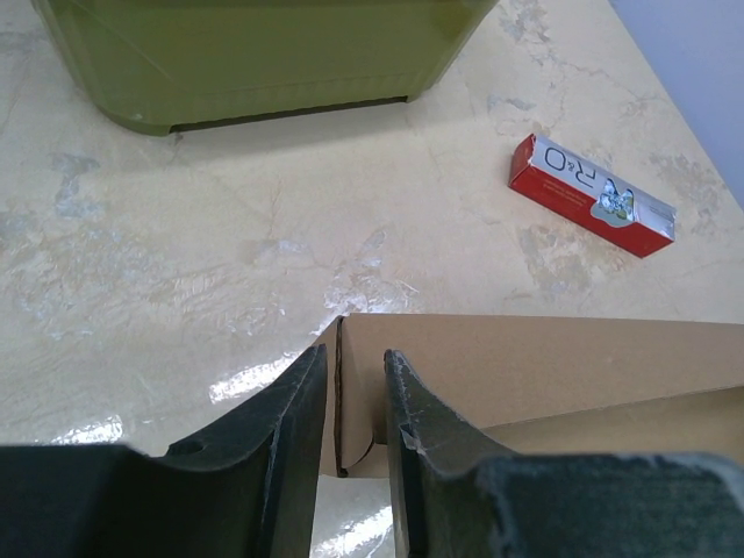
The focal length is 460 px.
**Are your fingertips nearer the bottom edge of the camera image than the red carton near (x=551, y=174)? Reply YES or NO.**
YES

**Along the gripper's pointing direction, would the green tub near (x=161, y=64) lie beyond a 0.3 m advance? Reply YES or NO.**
NO

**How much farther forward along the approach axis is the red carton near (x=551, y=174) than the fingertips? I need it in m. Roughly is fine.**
0.30 m

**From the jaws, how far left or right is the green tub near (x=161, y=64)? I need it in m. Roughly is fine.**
0.13 m left

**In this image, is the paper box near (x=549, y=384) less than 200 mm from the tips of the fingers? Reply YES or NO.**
YES

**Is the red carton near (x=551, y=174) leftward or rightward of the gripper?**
right

